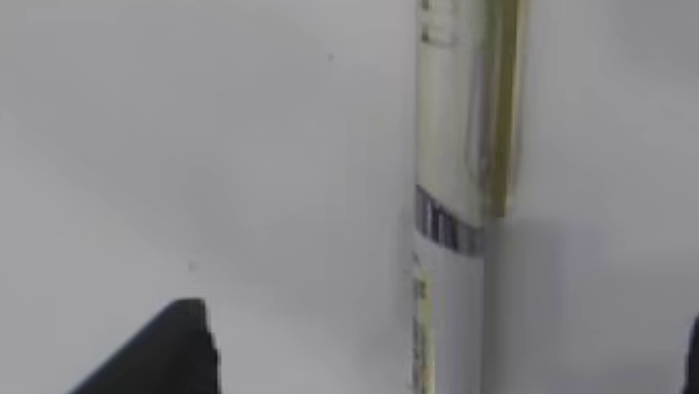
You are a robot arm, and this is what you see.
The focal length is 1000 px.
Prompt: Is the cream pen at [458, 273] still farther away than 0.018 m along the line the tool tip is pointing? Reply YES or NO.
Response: YES

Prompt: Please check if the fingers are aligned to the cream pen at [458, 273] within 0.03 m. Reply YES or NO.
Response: YES

